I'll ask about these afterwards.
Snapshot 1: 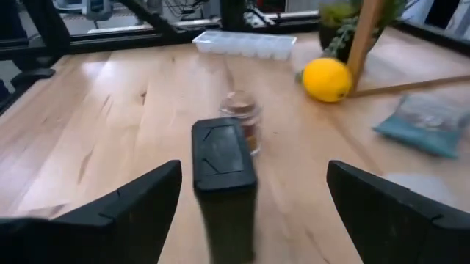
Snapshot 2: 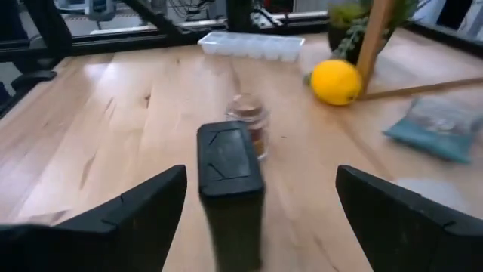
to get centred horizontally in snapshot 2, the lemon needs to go left.
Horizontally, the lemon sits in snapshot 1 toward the right.
